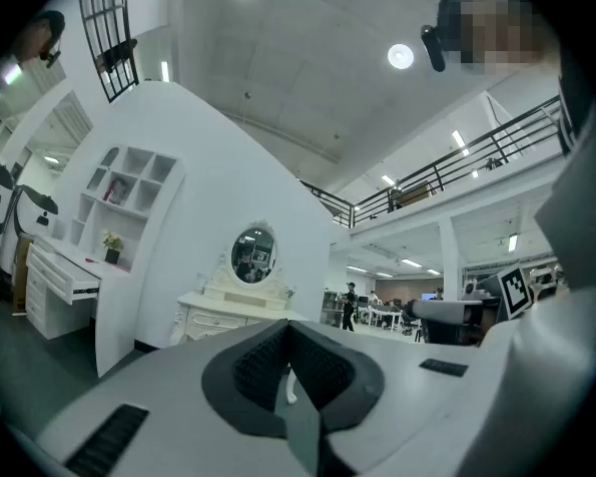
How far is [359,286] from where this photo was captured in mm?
6861

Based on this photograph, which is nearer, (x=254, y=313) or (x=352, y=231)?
(x=254, y=313)

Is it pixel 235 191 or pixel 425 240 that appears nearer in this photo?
pixel 235 191

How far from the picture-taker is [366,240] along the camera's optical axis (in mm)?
4084

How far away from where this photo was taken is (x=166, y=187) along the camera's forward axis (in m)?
1.052

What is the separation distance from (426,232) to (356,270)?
13.935 feet

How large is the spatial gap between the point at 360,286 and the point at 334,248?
11.131 ft

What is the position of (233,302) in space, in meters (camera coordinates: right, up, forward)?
(-0.557, -0.559, 1.192)

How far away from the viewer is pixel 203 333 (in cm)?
80.8

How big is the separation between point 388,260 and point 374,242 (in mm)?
1891

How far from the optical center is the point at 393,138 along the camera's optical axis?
3505 mm

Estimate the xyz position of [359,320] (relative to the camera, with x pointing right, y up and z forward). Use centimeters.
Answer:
(293.9, -386.8, 642.5)

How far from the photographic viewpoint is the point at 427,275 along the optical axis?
19.076 ft

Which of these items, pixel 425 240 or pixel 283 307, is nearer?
pixel 283 307

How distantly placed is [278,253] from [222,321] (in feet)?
2.810

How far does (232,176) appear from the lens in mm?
1566

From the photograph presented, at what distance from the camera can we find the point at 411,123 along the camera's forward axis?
2814 mm
